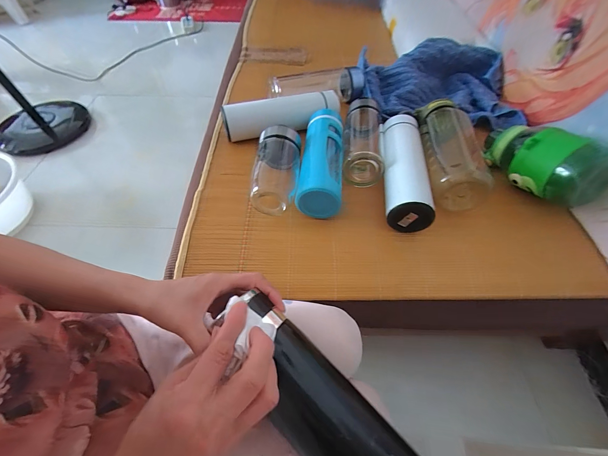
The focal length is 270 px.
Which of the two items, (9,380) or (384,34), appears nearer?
(9,380)

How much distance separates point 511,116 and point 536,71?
80 mm

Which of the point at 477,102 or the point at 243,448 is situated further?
the point at 477,102

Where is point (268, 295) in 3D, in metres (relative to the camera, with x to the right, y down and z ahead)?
(-0.036, 0.069, 0.282)

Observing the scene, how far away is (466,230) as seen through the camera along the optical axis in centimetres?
41.1

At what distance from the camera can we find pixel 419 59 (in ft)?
1.952

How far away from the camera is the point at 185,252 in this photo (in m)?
0.386

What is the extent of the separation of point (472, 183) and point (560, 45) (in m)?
0.342

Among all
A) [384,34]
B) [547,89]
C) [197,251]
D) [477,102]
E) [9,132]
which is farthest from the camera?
[9,132]

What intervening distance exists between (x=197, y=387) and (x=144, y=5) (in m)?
2.526

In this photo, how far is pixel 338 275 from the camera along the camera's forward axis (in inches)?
14.80

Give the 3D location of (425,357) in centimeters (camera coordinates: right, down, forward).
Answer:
(27.8, 29.7, 62.8)

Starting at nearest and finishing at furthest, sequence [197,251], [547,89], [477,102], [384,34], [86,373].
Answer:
1. [86,373]
2. [197,251]
3. [547,89]
4. [477,102]
5. [384,34]

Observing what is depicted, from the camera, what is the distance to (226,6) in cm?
183.6

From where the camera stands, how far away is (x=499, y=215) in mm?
423

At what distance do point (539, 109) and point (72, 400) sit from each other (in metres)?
0.796

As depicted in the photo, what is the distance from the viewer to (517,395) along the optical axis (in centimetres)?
54.7

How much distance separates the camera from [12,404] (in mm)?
205

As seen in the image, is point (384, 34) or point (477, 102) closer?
point (477, 102)

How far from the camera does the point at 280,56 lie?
75.6cm

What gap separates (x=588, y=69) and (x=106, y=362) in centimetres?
77.4

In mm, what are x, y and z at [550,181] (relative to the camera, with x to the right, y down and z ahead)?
(364, -69, 404)

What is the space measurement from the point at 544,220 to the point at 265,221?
427 millimetres
